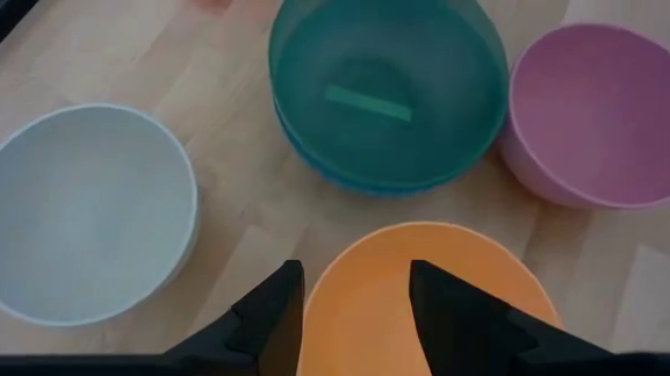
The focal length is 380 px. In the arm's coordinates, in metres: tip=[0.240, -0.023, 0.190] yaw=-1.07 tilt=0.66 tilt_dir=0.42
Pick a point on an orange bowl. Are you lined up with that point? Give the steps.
Orange bowl: at (360, 319)
Where the gripper would land, going straight down: (326, 309)
Gap right in the picture ~ 0.028 m
Gap up in the picture ~ -0.005 m
Picture right, in the arm's axes = (cos(yaw), sin(yaw)) = (cos(-1.07), sin(-1.07)) = (0.480, -0.877)
Picture up, in the arm's axes = (-sin(yaw), cos(yaw)) = (0.877, 0.480)
Move = gap right * picture right + gap up * picture up = 0.028 * (0.480, -0.877) + (-0.005) * (0.877, 0.480) = (0.009, -0.027) m
Goal = tip + move = (0.240, -0.023) + (0.009, -0.027) = (0.249, -0.050) m
Length of the move = sqrt(0.009**2 + (-0.027)**2) = 0.028 m
Lined up (within 0.02 m)? 0.028 >= 0.02, so no
